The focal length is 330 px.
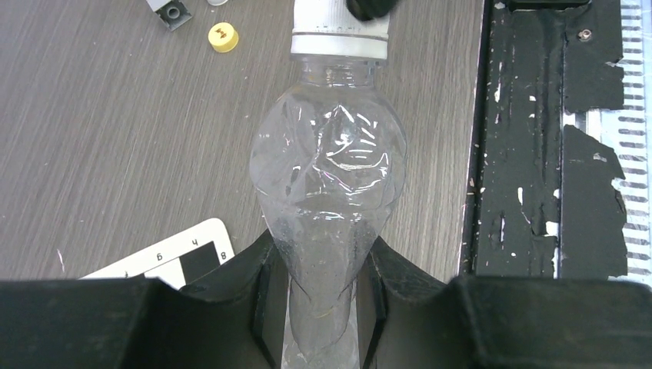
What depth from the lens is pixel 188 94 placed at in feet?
1.159

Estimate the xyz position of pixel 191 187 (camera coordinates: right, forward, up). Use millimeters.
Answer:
(-131, 324, -3)

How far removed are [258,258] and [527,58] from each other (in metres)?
0.315

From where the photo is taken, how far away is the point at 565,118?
277 mm

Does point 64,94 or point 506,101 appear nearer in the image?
point 506,101

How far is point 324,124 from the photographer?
0.097 m

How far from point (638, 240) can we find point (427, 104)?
0.625 feet

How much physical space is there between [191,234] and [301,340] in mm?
236

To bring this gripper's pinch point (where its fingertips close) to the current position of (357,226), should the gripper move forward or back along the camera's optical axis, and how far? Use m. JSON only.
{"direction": "back", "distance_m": 0.052}

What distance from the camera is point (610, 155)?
261mm

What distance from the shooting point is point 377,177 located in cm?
9.7

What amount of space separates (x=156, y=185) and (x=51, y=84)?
8.11 inches

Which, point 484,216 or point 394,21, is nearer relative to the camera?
point 484,216

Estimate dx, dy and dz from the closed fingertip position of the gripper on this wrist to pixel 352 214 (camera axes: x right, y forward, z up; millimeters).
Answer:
(11, -53, 10)

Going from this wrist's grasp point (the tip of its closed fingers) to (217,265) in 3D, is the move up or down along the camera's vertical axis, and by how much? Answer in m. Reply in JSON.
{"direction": "down", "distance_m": 0.054}

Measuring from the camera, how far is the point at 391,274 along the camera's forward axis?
8.4cm

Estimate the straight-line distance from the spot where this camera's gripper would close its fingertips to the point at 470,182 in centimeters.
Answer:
18.3

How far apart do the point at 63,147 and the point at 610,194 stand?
526 millimetres

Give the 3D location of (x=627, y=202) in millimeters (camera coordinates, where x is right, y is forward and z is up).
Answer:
(232, 253, -13)

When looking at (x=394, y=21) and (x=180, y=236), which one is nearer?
(x=180, y=236)

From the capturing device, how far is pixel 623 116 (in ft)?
0.885

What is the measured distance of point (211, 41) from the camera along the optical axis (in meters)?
0.353

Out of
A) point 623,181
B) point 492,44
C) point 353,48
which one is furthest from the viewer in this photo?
point 492,44

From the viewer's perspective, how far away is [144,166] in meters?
0.340

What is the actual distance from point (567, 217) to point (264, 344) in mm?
274

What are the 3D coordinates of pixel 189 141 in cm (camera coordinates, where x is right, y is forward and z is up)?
(-13.9, 33.8, 4.4)

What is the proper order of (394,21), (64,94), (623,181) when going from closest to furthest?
(623,181) < (394,21) < (64,94)
